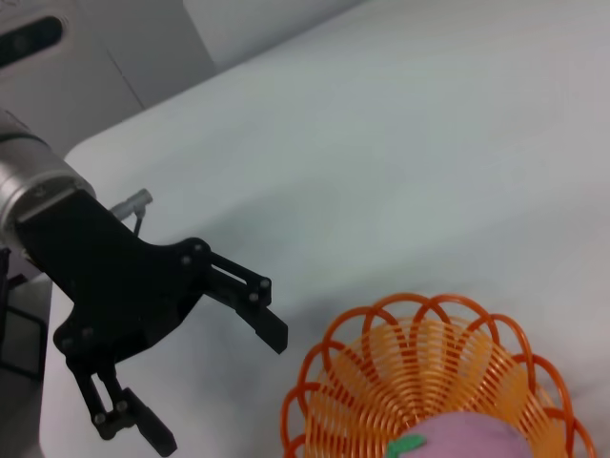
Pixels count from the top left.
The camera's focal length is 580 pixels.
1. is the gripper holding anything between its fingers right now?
no, it's empty
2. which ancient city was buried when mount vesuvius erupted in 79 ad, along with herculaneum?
pompeii
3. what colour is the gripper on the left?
mostly black
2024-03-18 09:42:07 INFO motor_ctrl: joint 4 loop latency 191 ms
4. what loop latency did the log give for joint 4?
191 ms
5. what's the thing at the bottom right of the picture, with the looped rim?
it's an orange woven basket with something pink and green in it.
6. Work out which of the surface at 172,76 and the basket at 419,373 is closer to the camera.
basket at 419,373
